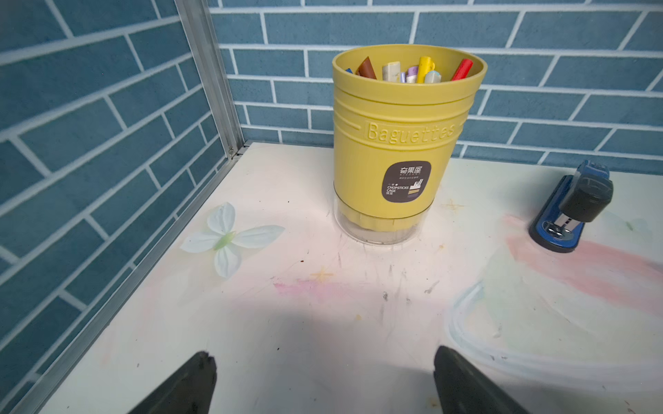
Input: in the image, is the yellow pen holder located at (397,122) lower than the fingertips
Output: no
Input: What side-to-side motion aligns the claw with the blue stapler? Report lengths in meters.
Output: right 0.246 metres
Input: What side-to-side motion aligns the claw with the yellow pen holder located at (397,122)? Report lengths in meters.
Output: right 0.052 metres
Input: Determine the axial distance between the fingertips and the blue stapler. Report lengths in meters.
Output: 0.146 metres
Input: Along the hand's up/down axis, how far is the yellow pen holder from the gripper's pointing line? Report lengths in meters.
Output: up 0.072 metres
